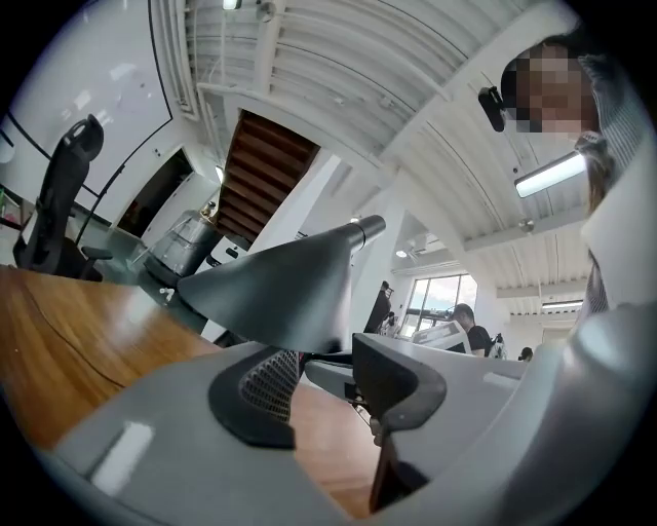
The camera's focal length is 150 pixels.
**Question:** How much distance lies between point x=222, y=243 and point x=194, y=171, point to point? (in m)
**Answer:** 2.70

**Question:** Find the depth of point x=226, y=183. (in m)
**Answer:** 2.21

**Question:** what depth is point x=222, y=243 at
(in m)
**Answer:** 1.69

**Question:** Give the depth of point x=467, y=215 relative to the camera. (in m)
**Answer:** 1.66

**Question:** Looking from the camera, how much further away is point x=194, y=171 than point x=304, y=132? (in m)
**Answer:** 1.10

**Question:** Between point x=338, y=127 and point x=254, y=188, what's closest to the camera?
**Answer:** point x=338, y=127

